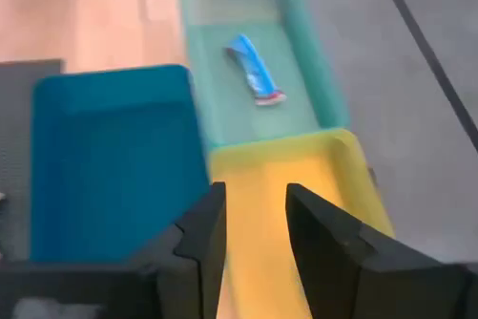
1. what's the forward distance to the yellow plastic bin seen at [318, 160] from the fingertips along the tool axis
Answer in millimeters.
303 mm
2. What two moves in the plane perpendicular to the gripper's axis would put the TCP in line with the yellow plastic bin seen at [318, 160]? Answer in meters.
0.12 m to the right, 0.11 m down
